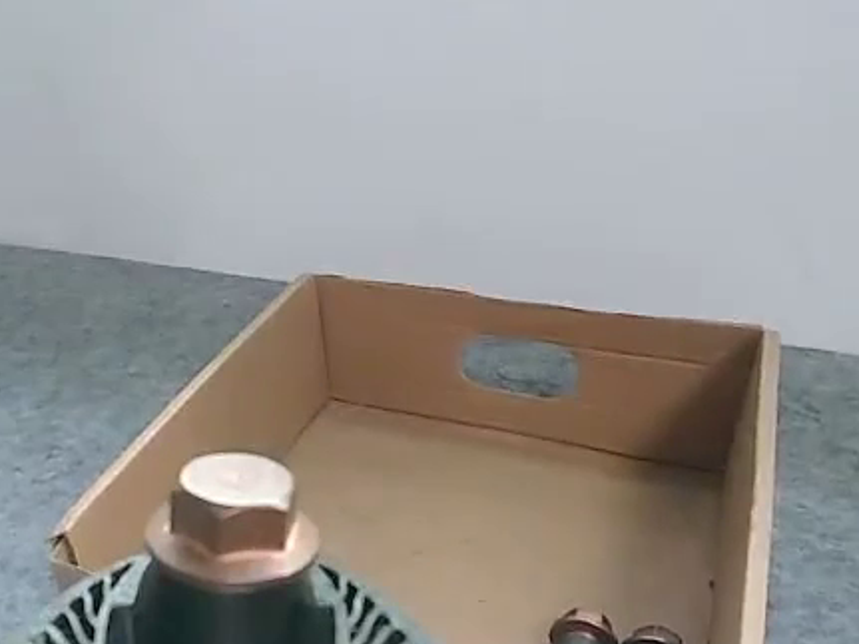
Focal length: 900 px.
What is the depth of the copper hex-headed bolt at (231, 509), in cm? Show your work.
Real span ≈ 1.7 cm
Edge pixels: (231, 453), (231, 587)
Span in the image = 587 - 453 = 134 px
Distance = focal length · real span / span in the image = 900 · 1.7 / 134 = 11.4 cm
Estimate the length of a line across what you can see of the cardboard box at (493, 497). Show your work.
Real span ≈ 19.3 cm
Edge pixels: (217, 358), (762, 633)
Span in the image = √((762 - 217)² + (633 - 358)²) = 610 px
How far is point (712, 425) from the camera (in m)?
0.347
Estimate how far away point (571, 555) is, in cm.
33.0
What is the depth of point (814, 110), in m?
0.378
